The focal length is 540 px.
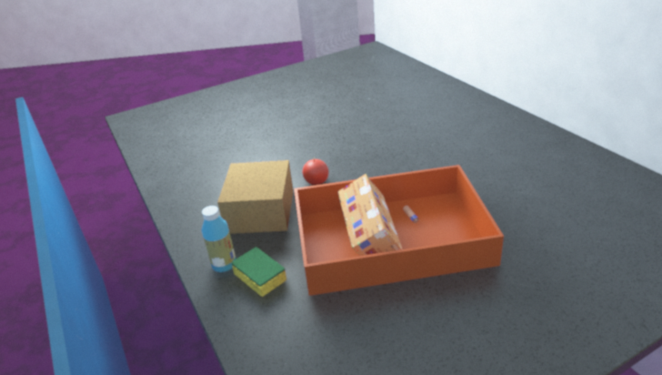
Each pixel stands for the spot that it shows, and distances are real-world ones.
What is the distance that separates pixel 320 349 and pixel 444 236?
1.237 feet

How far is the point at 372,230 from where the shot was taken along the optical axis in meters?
1.033

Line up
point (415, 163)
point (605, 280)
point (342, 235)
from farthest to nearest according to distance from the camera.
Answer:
point (415, 163)
point (342, 235)
point (605, 280)

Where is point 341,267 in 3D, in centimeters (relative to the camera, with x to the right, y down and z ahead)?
(1.9, 14.8, 100.3)

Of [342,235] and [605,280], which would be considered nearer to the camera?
[605,280]

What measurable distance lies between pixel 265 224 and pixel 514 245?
0.530 metres

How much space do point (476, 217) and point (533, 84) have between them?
580 mm

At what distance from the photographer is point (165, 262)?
6.940 feet

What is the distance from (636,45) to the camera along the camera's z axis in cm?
120.3

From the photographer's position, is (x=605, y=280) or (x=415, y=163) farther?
(x=415, y=163)

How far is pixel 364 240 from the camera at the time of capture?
1.028 meters

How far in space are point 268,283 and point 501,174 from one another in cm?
64.2

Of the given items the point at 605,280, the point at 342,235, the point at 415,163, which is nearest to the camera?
the point at 605,280

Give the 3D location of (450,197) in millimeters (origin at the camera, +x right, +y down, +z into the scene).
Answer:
(278, 22, 1250)

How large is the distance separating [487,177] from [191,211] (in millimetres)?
722

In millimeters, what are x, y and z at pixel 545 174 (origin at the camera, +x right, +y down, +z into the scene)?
(519, -32, 1297)

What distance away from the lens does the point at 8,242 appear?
2313mm

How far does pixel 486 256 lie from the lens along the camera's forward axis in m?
1.036

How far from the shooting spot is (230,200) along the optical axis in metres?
1.164

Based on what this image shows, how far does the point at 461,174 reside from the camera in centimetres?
120.2

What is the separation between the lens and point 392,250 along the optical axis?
105.1 centimetres

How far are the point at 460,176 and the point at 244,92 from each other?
36.42 inches
